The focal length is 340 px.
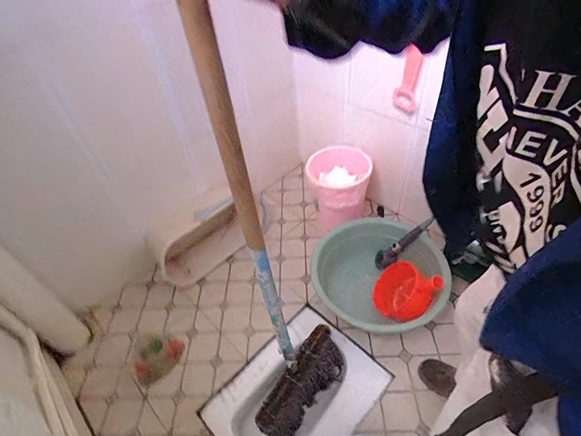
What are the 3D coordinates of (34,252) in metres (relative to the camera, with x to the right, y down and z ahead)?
(-0.820, 0.110, 1.084)

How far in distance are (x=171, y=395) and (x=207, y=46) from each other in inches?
42.26

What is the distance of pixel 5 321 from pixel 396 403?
3.829 ft

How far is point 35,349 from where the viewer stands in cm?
105.1

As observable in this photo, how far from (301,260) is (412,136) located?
650mm

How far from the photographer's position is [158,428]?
993 mm

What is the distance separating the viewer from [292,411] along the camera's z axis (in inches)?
35.74

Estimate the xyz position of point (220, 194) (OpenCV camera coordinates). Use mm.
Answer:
(-314, -107, 1530)

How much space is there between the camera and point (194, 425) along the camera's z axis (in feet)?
3.30

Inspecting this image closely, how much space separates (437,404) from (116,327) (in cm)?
111.3

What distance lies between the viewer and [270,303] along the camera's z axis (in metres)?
0.63

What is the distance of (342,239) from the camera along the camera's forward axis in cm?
129.1

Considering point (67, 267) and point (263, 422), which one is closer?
point (263, 422)

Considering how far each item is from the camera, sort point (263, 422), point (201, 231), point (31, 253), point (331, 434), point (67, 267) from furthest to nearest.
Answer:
point (201, 231)
point (67, 267)
point (31, 253)
point (331, 434)
point (263, 422)

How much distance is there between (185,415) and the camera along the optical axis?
1024 millimetres

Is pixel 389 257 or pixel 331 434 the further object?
pixel 389 257

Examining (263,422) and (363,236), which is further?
(363,236)

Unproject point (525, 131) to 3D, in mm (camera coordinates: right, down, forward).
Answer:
(145, -53, 208)

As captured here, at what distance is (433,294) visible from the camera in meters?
1.05

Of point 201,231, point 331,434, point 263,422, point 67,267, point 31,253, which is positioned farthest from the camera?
point 201,231

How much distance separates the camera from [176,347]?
46.11 inches

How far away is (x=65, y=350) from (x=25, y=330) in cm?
17.6

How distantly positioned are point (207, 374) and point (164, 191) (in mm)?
691
